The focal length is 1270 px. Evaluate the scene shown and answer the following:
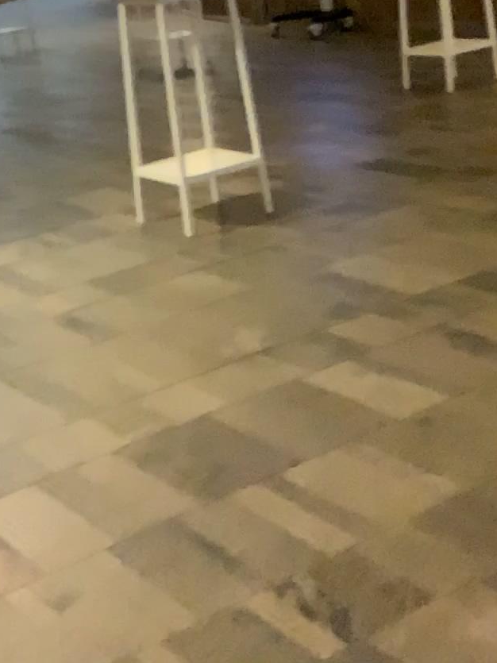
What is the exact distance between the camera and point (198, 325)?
4.74 m

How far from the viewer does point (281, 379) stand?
4137 millimetres

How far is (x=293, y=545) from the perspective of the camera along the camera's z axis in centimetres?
311

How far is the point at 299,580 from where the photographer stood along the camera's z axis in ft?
9.68

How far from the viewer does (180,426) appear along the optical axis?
153 inches

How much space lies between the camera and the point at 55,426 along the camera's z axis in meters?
4.01

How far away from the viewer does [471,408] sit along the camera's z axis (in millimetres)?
3699
